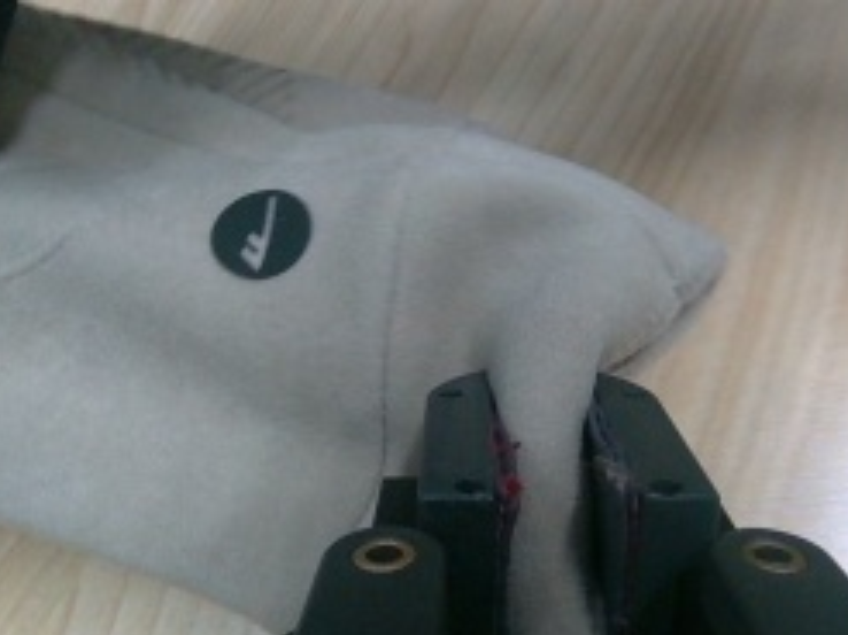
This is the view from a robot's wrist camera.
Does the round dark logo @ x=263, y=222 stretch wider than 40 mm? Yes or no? no
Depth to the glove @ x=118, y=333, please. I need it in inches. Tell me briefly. The depth of the glove @ x=118, y=333 is 5.3 in.
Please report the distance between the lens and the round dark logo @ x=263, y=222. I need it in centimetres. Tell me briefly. From where the picture was taken, the round dark logo @ x=263, y=222 is about 13.8 cm away.
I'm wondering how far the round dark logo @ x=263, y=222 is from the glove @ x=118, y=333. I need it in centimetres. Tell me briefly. From the glove @ x=118, y=333 to the round dark logo @ x=263, y=222 it is 3.3 cm.
